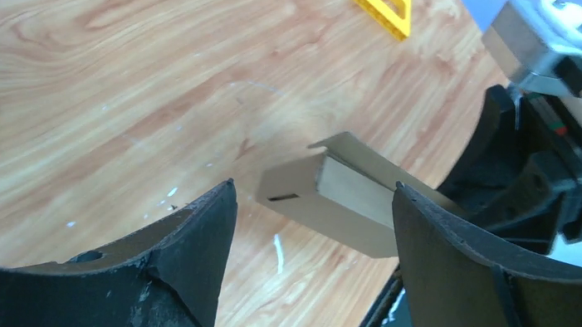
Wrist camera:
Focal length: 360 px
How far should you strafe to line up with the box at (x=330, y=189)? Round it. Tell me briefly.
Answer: From here, 1 centimeter right.
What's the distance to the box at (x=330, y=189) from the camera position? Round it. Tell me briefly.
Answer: Somewhere near 22 centimeters.
